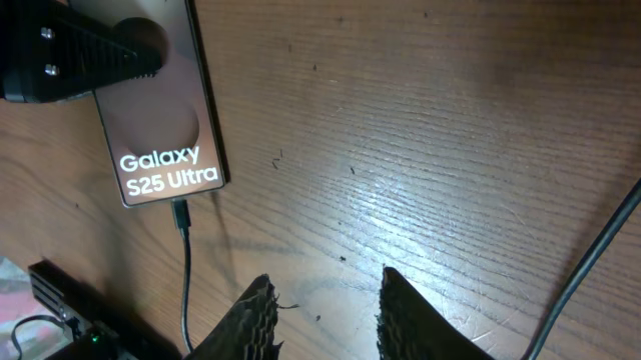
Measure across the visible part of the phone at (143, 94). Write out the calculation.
Actual span ≈ 9.1 cm
Edge pixels: (97, 104), (208, 81)
Span in the image = √((208 - 97)² + (104 - 81)²) = 113 px
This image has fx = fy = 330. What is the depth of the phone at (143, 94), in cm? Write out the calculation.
Distance from the camera = focal length × actual span / span in the image = 330 × 9.1 / 113 = 26.6 cm
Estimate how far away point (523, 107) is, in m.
0.159
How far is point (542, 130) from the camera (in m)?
0.158
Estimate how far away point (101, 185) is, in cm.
36.2
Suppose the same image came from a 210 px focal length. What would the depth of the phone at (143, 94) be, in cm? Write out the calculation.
Distance from the camera = focal length × actual span / span in the image = 210 × 9.1 / 113 = 16.9 cm
